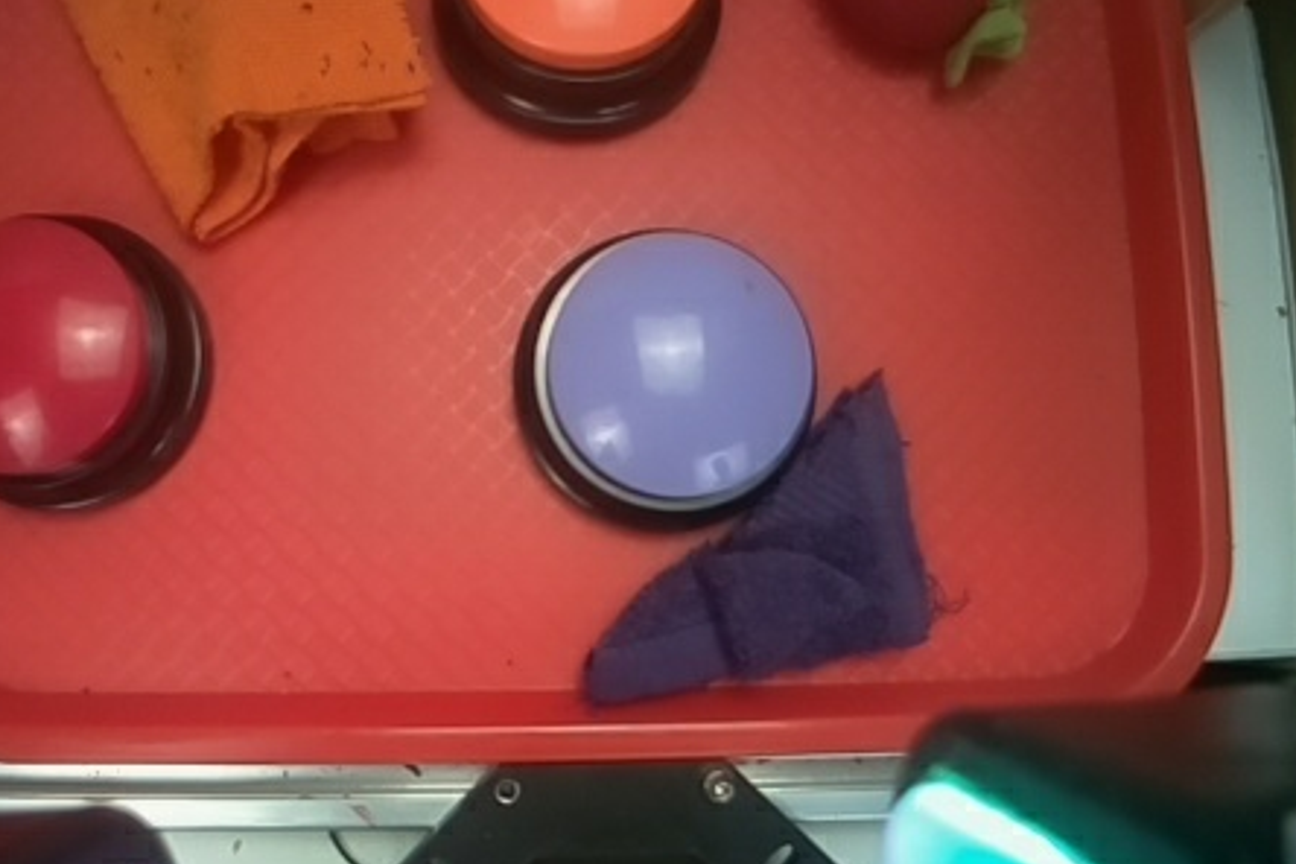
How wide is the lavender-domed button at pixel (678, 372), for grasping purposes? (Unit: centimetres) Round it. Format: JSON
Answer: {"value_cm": 8}
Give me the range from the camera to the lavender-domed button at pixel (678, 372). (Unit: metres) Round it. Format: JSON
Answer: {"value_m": 0.27}
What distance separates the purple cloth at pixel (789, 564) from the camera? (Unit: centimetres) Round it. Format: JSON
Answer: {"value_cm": 27}
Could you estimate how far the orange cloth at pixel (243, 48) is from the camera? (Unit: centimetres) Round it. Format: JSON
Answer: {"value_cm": 26}
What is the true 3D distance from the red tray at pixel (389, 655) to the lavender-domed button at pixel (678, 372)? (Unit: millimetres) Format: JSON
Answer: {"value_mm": 121}
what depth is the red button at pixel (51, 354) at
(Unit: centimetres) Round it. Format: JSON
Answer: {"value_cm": 26}
